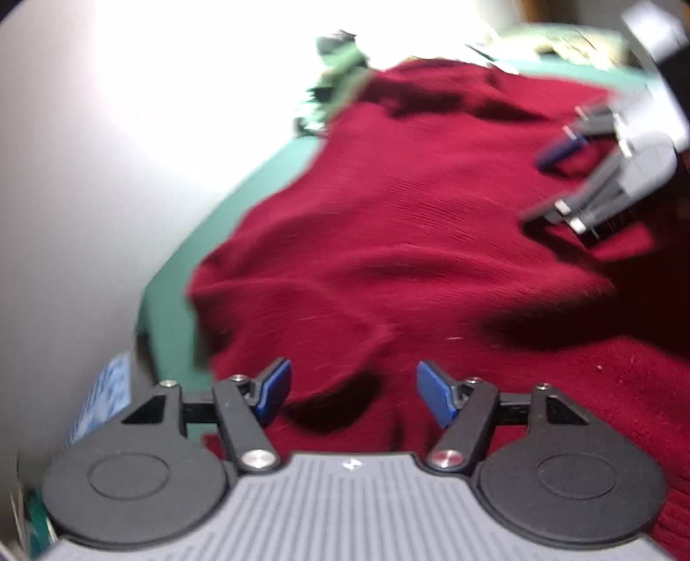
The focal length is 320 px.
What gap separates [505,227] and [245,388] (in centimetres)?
22.7

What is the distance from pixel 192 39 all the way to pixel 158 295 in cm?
47.9

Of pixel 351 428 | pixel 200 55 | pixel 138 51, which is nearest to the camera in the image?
pixel 351 428

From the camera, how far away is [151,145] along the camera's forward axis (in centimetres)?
44.2

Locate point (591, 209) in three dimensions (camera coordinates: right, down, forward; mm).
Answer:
(154, -48, 161)

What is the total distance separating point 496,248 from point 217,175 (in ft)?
1.69

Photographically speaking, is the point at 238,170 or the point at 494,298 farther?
the point at 238,170

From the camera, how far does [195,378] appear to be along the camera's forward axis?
0.33 metres

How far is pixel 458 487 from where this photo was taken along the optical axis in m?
0.05

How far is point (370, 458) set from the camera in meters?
0.06

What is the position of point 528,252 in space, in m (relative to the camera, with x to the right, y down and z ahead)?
(0.133, -0.024, 0.217)

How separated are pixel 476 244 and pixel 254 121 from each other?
0.50 metres

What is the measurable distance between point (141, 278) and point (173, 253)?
82mm

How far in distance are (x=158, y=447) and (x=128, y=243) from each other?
57.7 cm

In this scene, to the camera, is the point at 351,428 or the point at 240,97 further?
the point at 240,97

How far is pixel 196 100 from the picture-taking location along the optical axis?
456mm

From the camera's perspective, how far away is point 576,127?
205mm

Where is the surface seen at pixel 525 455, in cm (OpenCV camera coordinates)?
(3.8, 3.8, 5.6)

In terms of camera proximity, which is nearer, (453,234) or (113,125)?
(453,234)

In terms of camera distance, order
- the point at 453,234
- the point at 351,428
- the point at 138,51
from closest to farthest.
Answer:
the point at 351,428 < the point at 453,234 < the point at 138,51

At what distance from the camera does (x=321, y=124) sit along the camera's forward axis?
0.55 m

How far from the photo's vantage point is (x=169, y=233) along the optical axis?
52.6cm

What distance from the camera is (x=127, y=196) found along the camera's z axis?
0.45m
